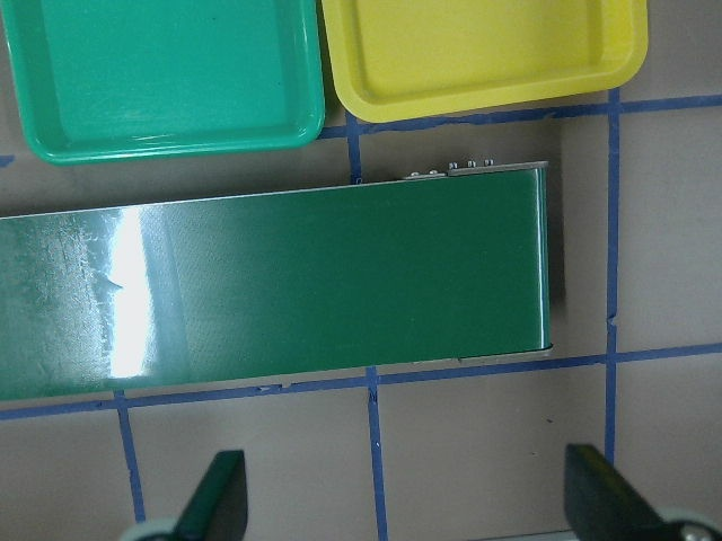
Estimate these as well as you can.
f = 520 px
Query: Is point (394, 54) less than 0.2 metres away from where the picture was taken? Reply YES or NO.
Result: NO
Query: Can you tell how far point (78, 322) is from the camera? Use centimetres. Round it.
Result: 42 centimetres
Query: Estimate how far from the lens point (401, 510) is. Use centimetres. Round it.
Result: 55 centimetres
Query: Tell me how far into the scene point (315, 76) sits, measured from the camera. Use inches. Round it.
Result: 17 inches
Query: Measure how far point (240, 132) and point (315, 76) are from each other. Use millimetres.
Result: 81 millimetres
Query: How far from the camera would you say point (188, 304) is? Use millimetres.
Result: 423 millimetres
